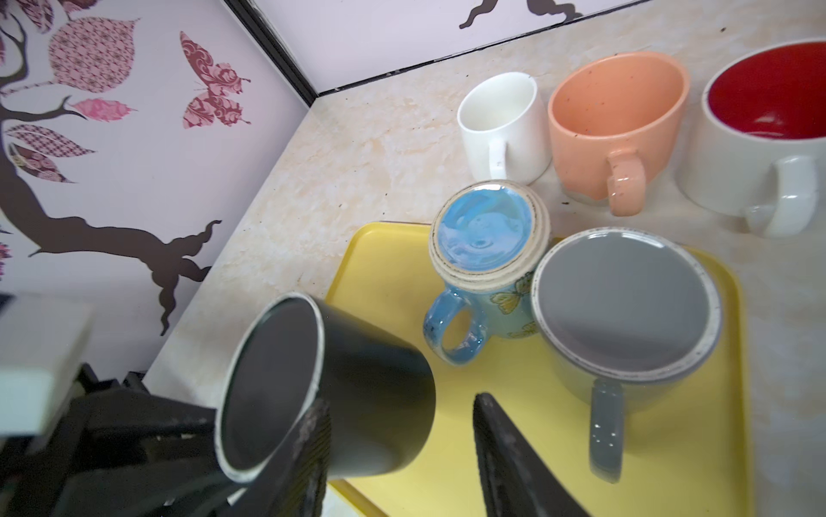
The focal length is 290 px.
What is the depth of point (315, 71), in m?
0.763
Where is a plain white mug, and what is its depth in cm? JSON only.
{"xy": [517, 135], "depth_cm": 28.2}
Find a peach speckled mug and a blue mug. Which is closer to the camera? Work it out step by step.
Peach speckled mug: at (617, 104), depth ≈ 26.7 cm
Blue mug: at (488, 243), depth ≈ 19.2 cm
Depths: 19.2 < 26.7
Closer to the camera: blue mug
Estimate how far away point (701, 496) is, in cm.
17.2
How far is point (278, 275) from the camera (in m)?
0.483
